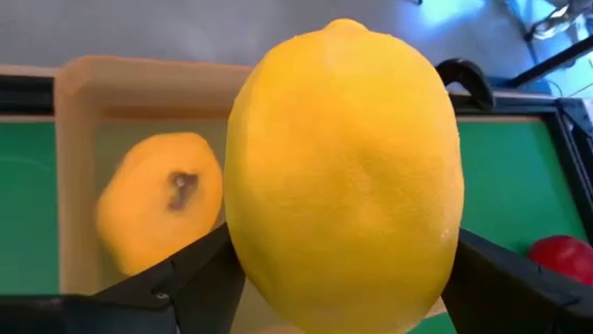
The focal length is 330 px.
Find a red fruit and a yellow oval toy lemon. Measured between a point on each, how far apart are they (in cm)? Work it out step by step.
Red fruit: at (564, 253), depth ≈ 33.7 cm
Yellow oval toy lemon: at (343, 175), depth ≈ 7.3 cm
Difference across the image ≈ 27.4 cm
Depth difference = 33.7 − 7.3 = 26.4 cm
Total distance = √(difference across the image² + depth difference²) = √(27.4² + 26.4²) = 38.0 cm
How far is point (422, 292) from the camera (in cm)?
7.9
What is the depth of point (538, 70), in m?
1.742
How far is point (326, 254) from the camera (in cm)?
7.6
